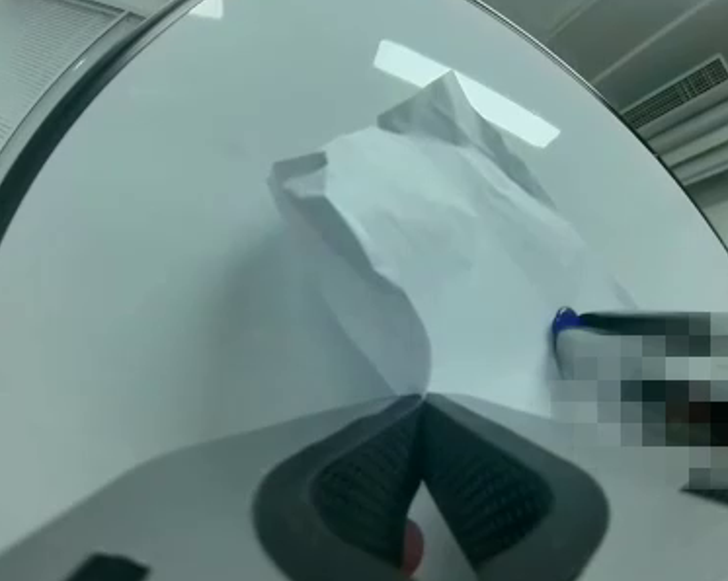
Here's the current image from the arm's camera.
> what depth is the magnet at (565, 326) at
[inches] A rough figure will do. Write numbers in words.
six inches
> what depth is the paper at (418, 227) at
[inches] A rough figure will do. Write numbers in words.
six inches
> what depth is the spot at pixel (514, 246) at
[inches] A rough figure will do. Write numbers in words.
six inches
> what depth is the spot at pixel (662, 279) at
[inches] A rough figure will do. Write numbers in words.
nine inches
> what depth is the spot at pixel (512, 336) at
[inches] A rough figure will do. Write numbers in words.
six inches
